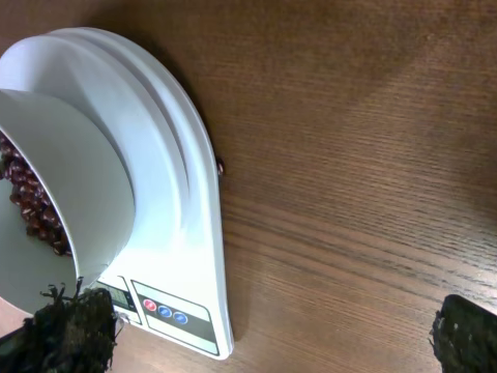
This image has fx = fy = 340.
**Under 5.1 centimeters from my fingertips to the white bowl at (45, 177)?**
Nope

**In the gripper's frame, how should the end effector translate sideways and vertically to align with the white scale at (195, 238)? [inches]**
1.9 inches left / 1.5 inches down

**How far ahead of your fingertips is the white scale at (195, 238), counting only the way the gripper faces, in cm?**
9.2 centimeters

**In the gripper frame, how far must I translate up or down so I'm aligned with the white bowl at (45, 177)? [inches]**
0.8 inches up

